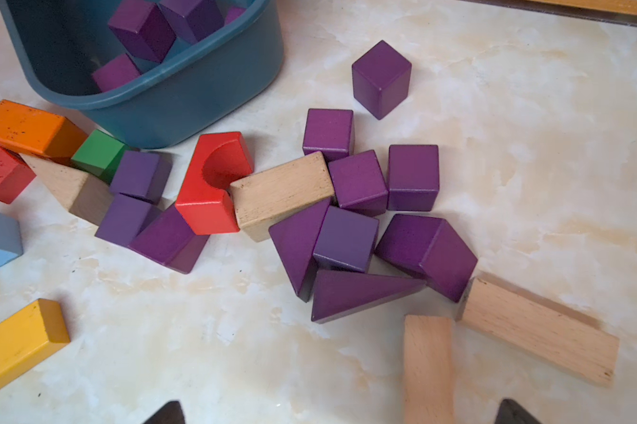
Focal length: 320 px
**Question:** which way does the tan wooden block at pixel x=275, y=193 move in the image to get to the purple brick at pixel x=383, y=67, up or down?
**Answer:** Up.

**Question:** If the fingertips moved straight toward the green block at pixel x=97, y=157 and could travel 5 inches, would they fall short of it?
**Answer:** Yes.

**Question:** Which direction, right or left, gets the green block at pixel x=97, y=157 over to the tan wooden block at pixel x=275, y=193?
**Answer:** Right.

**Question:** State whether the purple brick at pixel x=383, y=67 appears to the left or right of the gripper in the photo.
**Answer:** Right.

